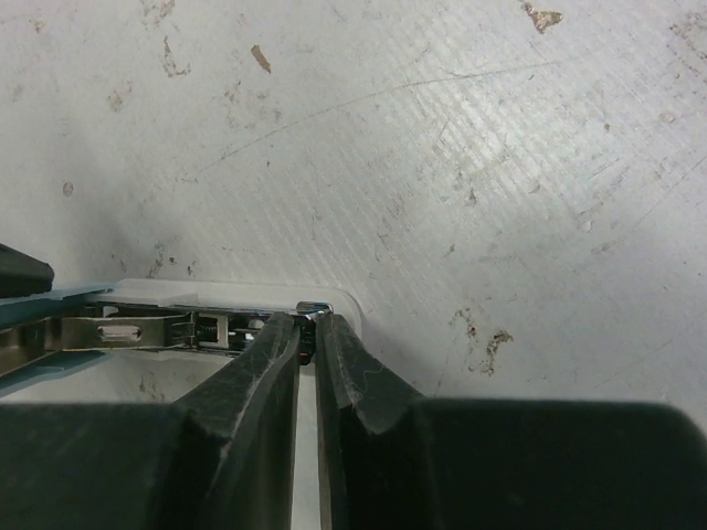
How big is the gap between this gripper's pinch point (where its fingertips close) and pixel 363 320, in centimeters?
2.3

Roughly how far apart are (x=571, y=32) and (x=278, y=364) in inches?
4.78

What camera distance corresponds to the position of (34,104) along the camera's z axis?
0.21 meters

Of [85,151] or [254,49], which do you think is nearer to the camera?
[254,49]

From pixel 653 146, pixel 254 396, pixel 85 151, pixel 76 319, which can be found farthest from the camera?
pixel 85 151

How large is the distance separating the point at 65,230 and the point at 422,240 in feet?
0.54

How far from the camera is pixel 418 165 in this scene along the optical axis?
6.07 inches

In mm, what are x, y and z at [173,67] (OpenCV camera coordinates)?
(-72, -79, 185)

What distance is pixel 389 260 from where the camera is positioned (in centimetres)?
15.9

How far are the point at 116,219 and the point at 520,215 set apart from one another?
16.0cm

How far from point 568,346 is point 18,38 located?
26.9 cm

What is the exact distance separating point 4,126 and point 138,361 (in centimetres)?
13.8

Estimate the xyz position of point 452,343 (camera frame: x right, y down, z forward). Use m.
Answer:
(0.031, 0.025, 0.153)

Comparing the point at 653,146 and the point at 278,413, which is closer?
the point at 278,413

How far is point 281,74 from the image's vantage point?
169 mm

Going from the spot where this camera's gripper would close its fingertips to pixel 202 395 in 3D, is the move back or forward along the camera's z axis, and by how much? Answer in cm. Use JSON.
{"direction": "back", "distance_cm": 6.9}

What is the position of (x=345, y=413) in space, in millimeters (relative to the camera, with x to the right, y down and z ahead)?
(-1, 23, 75)

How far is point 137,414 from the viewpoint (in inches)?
1.25

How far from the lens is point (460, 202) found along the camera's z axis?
15.0cm

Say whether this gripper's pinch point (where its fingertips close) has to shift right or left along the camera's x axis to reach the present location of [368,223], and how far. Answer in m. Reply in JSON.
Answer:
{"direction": "right", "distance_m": 0.019}

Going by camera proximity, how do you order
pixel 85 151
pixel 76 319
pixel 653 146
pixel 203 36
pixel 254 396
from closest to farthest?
pixel 254 396
pixel 653 146
pixel 76 319
pixel 203 36
pixel 85 151

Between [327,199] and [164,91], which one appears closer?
[327,199]

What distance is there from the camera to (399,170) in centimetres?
15.6

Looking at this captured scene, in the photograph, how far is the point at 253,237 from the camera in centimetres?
17.6

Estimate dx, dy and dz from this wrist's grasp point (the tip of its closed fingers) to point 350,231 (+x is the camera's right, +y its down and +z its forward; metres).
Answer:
(0.013, -0.029, 0.014)

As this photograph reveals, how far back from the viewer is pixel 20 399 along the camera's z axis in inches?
8.85

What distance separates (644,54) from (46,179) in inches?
9.26
